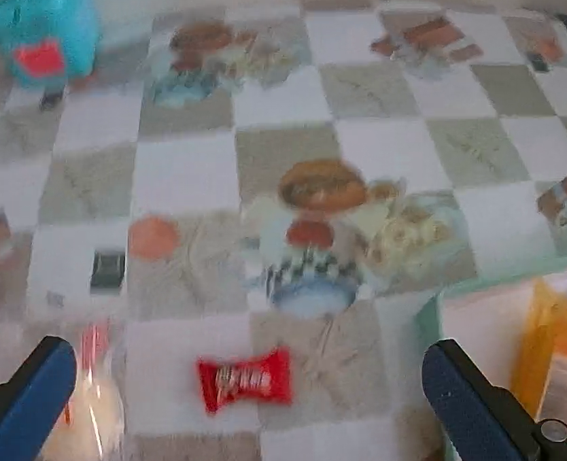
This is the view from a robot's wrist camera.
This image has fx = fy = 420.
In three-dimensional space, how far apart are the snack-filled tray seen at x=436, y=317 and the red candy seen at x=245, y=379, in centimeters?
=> 9.2
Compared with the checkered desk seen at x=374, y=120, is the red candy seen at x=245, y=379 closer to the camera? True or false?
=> true
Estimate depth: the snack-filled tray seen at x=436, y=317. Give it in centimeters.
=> 18.3
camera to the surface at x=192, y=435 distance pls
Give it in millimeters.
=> 183
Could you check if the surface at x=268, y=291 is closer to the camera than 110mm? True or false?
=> false
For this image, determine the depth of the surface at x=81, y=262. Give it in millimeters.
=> 224
